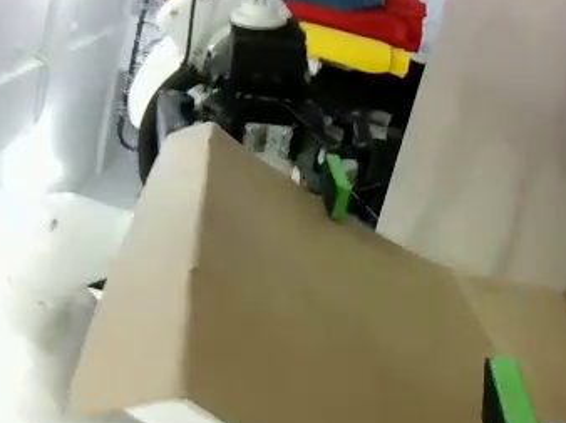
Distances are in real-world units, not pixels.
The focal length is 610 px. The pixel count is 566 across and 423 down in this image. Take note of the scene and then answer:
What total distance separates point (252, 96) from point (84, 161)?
5.619m

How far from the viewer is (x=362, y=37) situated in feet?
5.507

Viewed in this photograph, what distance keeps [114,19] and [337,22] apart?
4.497 meters

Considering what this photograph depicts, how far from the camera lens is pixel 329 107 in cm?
182.8

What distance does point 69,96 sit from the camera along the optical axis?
4.778m

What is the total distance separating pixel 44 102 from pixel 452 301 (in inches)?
172.90

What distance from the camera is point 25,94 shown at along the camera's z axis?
12.569 ft

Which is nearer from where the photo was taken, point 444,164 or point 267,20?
point 267,20

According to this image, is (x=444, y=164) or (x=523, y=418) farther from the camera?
(x=444, y=164)

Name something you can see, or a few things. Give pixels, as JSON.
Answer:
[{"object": "lid", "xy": [327, 340]}]

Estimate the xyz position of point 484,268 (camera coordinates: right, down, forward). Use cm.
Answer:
(17.9, 5.1, 51.7)

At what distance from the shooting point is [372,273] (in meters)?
0.299

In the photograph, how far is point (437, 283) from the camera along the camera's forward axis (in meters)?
0.343

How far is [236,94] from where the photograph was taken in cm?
40.9

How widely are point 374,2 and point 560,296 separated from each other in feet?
4.696

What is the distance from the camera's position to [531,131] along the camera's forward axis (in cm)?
47.7

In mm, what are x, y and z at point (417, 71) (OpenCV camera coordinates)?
(409, -438, 1810)

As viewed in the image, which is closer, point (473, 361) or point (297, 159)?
point (473, 361)
